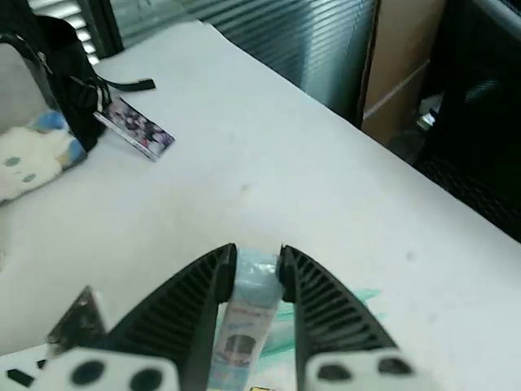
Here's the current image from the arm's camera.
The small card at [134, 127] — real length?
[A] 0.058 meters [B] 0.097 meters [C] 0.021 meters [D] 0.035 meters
B
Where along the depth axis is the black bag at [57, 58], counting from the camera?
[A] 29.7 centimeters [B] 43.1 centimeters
B
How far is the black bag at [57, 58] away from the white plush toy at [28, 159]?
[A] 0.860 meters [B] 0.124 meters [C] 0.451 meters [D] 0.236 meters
B
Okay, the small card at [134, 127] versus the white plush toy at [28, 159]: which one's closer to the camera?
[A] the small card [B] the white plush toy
B
